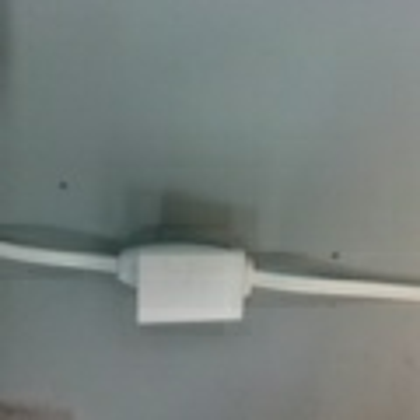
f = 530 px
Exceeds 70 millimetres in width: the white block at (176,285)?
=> Nope.
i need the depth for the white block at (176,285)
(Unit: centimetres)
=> That's 21.3 centimetres.
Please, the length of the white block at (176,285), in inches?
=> Probably 1.7 inches.
